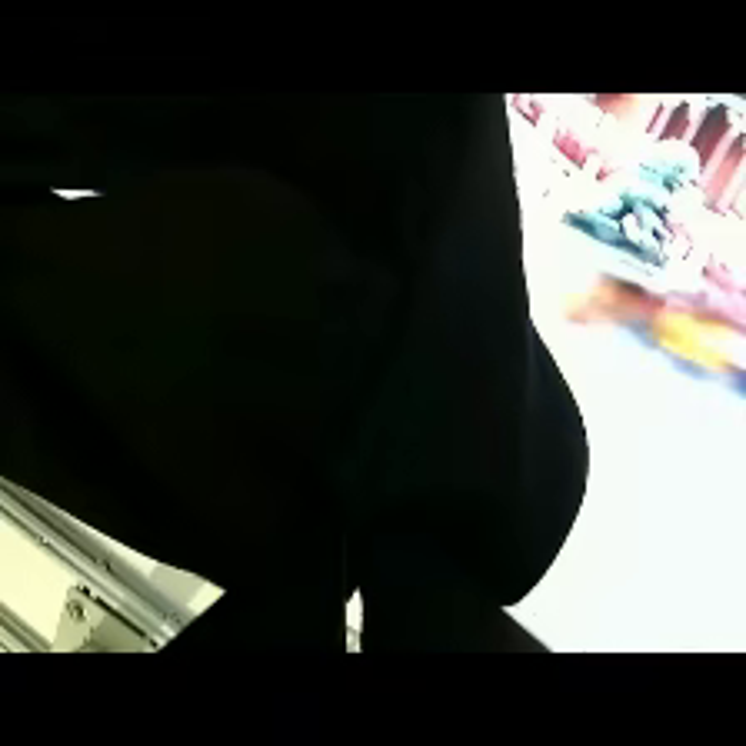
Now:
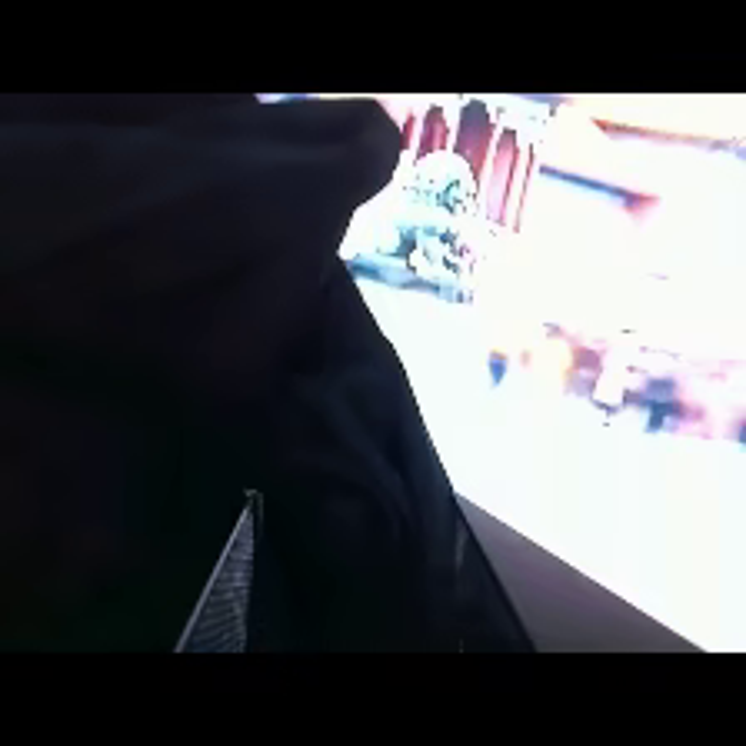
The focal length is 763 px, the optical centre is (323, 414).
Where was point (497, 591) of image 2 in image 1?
on the gripper
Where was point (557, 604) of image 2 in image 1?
on the gripper
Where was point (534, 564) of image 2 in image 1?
on the gripper
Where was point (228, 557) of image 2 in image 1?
on the gripper
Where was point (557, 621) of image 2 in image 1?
on the gripper
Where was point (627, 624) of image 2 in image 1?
on the gripper
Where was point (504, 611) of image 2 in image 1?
on the gripper
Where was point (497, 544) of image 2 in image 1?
on the gripper
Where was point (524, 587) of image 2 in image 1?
on the gripper
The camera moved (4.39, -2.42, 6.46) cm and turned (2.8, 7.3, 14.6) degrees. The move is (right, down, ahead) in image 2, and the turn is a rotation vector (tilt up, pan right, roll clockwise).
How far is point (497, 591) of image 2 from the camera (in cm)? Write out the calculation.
Same point in image 1: it moves with the camera, so can't triangulate
Depth by eye ≈ 12.9 cm
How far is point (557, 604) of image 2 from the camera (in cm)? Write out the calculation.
Same point in image 1: it moves with the camera, so can't triangulate
Depth by eye ≈ 11.6 cm
